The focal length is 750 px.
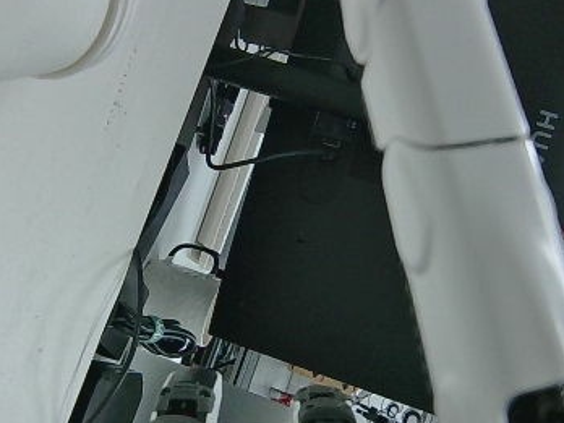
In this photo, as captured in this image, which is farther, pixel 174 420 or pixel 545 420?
pixel 174 420

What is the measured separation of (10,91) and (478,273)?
11.24 inches

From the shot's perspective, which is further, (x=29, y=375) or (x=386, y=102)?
(x=29, y=375)

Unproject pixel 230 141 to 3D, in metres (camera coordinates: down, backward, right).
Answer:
(-0.093, -1.011, -0.069)

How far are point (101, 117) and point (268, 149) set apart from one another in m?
0.37

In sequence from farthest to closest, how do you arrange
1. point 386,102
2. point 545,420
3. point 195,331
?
point 195,331
point 386,102
point 545,420

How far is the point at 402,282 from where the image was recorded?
76.1 cm

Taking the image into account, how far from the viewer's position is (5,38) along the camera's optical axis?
23.6cm

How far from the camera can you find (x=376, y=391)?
764 millimetres

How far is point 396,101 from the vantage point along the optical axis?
14.8cm

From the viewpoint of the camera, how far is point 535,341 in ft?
0.32

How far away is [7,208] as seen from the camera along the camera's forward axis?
1.209 feet

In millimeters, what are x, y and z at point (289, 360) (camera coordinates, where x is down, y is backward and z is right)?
(157, -786, 8)

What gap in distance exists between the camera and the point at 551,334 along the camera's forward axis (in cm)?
9.8

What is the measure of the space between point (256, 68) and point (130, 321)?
25.9 centimetres

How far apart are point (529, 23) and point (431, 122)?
0.69 m

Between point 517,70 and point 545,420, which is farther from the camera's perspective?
point 517,70

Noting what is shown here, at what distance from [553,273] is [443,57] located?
5.7cm

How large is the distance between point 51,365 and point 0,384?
6.4 cm

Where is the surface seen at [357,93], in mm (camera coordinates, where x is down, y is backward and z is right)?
(-108, -694, 68)

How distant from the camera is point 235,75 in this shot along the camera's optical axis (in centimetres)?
69.5

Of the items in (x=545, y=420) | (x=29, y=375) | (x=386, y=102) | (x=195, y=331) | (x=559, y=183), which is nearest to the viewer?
(x=545, y=420)

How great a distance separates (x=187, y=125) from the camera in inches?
32.39
